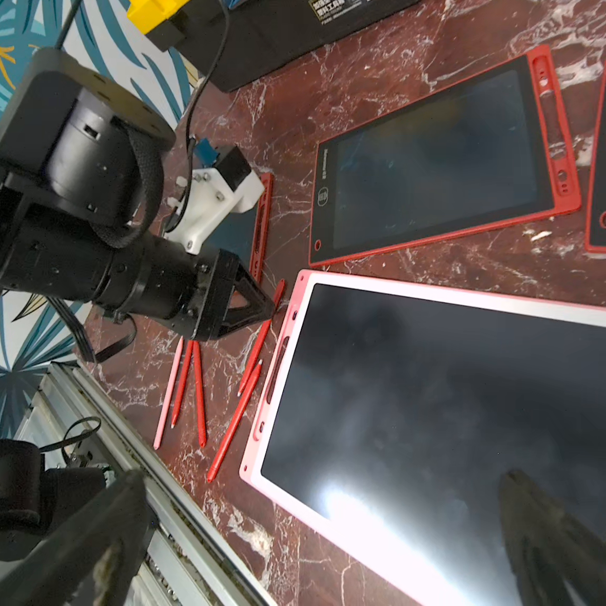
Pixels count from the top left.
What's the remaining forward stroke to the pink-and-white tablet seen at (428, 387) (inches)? 5.3 inches.
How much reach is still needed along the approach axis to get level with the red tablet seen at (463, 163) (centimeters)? 24.5 centimeters.
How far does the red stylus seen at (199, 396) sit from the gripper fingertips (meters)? 0.321 meters.
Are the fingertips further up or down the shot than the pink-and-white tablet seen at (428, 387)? Down.
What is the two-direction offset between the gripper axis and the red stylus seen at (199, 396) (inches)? 5.2 inches left, then 7.2 inches down.
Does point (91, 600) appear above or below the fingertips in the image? Below.
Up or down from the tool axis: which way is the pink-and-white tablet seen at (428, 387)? Down.
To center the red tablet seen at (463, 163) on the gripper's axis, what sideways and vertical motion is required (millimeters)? 117 millimeters right, then 40 millimeters up.
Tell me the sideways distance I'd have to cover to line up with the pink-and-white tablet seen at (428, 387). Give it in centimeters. 7.6 centimeters right.
